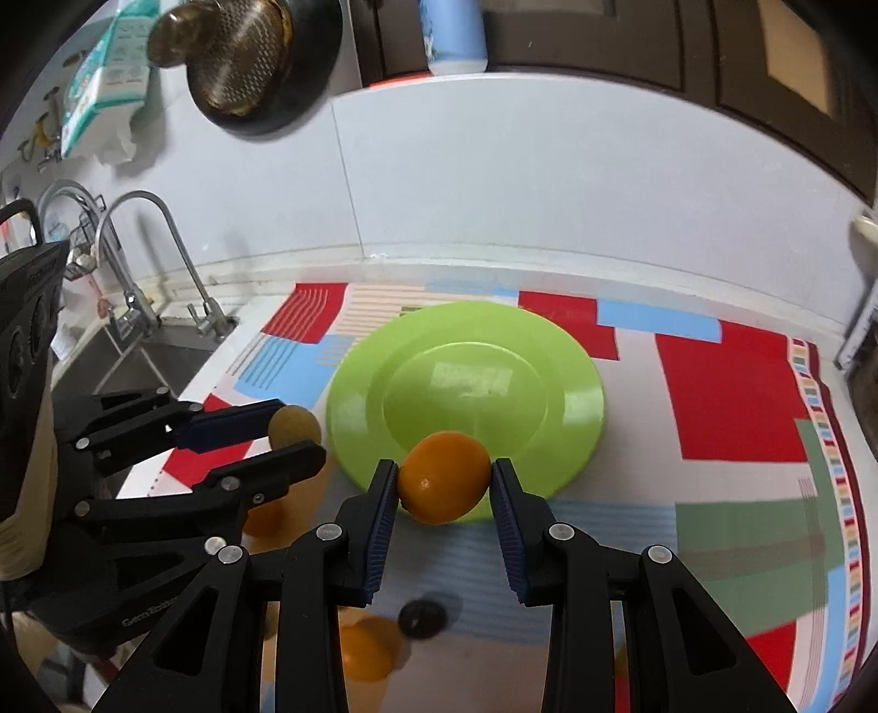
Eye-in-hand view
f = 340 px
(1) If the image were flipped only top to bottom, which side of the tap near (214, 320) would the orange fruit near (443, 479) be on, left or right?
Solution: right
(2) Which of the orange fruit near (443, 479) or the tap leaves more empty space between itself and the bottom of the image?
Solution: the tap
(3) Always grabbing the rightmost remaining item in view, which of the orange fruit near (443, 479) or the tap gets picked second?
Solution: the tap
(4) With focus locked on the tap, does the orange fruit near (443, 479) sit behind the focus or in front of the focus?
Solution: in front of the focus
